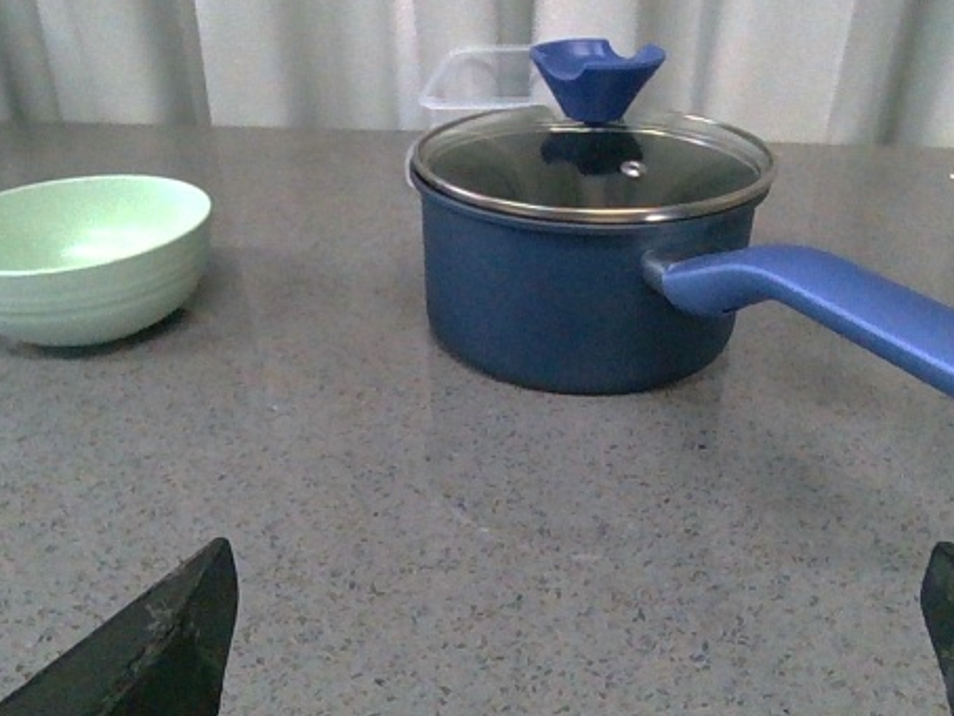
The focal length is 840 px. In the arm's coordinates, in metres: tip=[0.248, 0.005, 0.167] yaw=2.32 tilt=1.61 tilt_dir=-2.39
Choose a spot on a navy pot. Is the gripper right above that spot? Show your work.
Navy pot: pixel (568, 292)
Where the gripper would land: below the picture
Offset right in the picture ~ 0.019 m
Offset up in the picture ~ 0.253 m
Picture right, in the arm's axes = (cos(yaw), sin(yaw)) = (cos(2.32), sin(2.32)) = (-0.681, 0.732)
Picture up, in the arm's axes = (-sin(yaw), cos(yaw)) = (-0.732, -0.681)
Move = offset right * picture right + offset up * picture up = 0.019 * (-0.681, 0.732) + 0.253 * (-0.732, -0.681) = (-0.198, -0.158) m
New position = tip + move = (0.248, 0.005) + (-0.198, -0.158) = (0.050, -0.153) m
Length of the move = sqrt((-0.198)**2 + (-0.158)**2) = 0.253 m
Lined up (within 0.02 m)? 0.253 >= 0.02, so no
